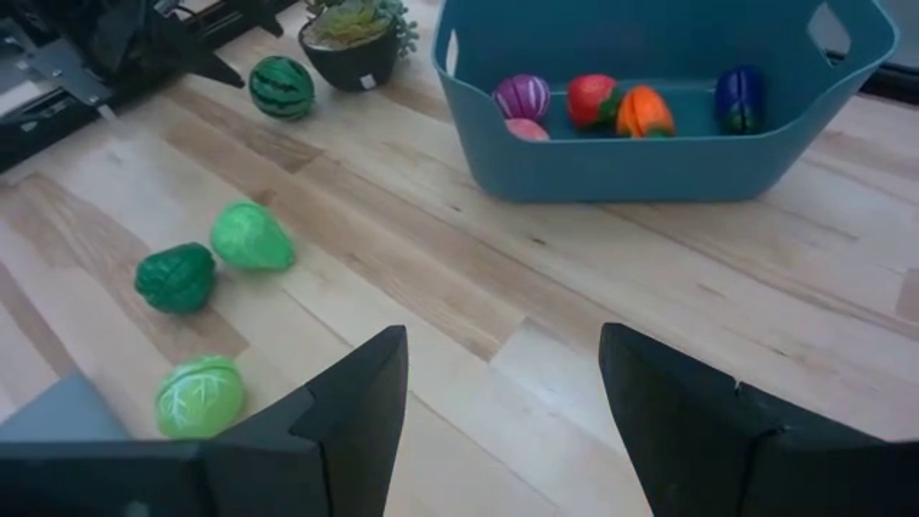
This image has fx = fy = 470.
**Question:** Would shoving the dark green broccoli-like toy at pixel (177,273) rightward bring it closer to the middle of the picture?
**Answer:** yes

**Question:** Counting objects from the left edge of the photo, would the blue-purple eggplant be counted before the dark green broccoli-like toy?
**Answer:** no

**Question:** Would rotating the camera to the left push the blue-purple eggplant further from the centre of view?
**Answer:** yes

